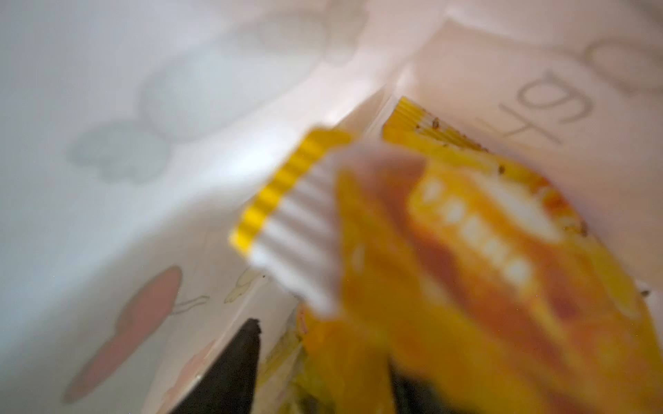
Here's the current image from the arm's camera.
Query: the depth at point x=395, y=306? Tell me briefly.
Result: Around 3.3 inches.
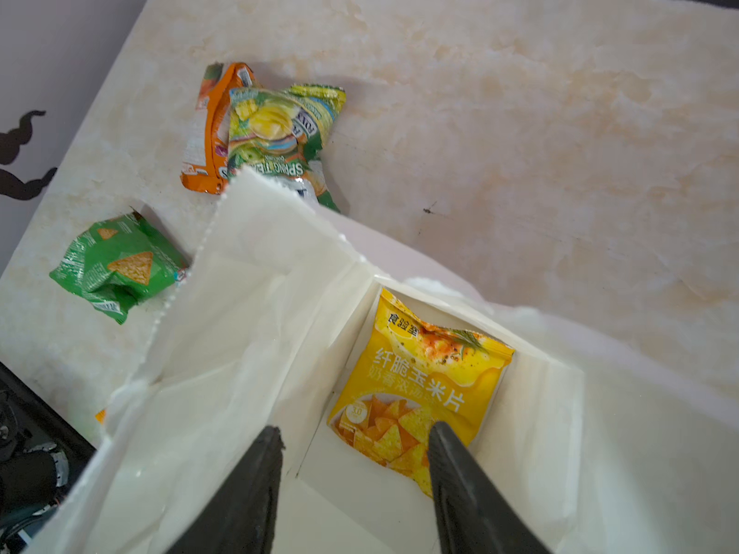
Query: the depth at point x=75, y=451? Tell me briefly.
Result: Around 14.2 inches.
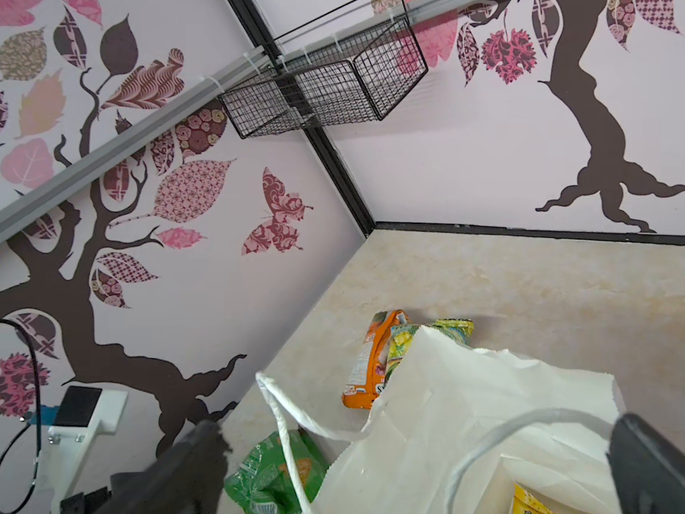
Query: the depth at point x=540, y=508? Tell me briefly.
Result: Around 15.6 inches.
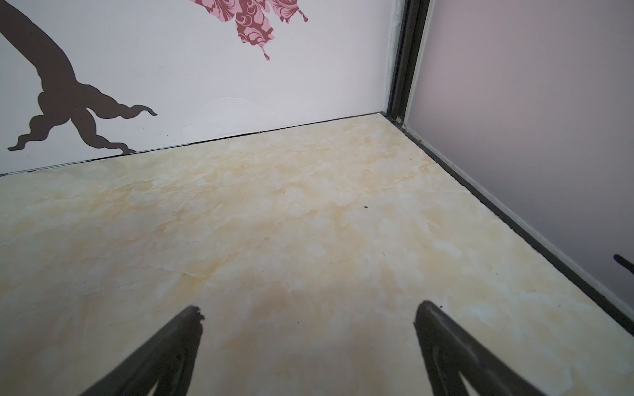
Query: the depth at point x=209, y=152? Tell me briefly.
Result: Around 15.3 inches.
